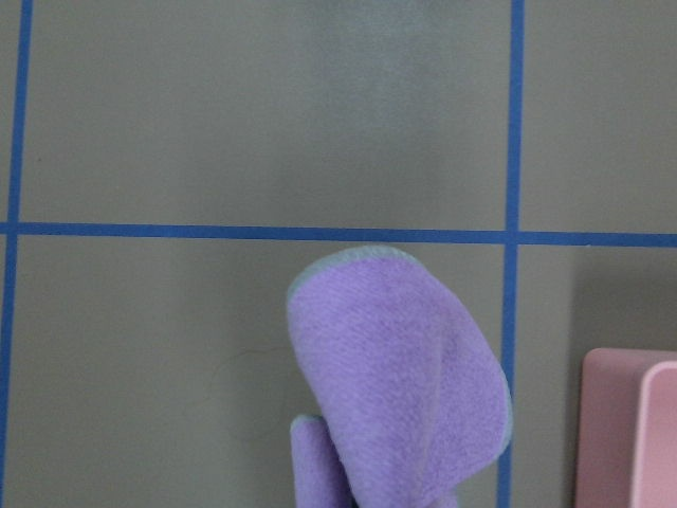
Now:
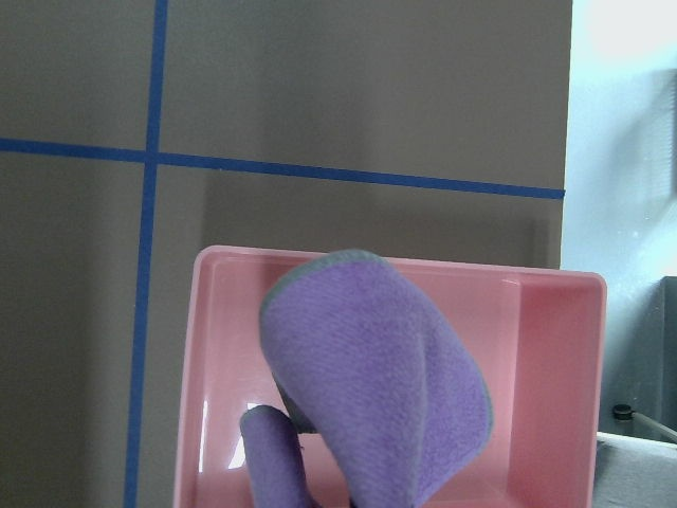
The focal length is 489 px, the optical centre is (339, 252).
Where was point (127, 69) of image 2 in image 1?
[482, 144]
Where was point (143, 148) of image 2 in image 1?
[502, 228]
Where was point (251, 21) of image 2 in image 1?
[615, 71]
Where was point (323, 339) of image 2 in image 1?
moved
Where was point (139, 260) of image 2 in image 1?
[503, 353]
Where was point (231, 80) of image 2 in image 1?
[596, 142]
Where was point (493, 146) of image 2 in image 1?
out of view
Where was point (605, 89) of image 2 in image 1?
out of view
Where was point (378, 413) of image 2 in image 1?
moved
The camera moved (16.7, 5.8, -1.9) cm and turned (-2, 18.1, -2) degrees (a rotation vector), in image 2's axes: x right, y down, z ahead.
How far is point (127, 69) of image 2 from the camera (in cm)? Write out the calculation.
In image 1: (482, 144)
Lens distortion: small
Without the rotation = (482, 144) rotated by (2, -18.1, 2) degrees = (328, 133)
Disparity in x = 328 - 127 = 201 px
Pixels from centre = 328 - 339 = -11 px
Depth = (focal length * move right - pixels from centre * move ahead) / disparity = (489 * 16.7 - (-11) * (-1.9)) / 201 = (8166.3 - 20.9) / 201 = 8145.4 / 201 = 40.5 cm
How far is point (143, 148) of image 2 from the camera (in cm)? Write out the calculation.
In image 1: (502, 228)
Lens distortion: small
Without the rotation = (502, 228) rotated by (2, -18.1, 2) degrees = (343, 215)
Disparity in x = 343 - 143 = 200 px
Pixels from centre = 343 - 339 = 4 px
Depth = (focal length * move right - pixels from centre * move ahead) / disparity = (489 * 16.7 - 4 * (-1.9)) / 200 = (8166.3 - (-7.6)) / 200 = 8173.9 / 200 = 40.9 cm
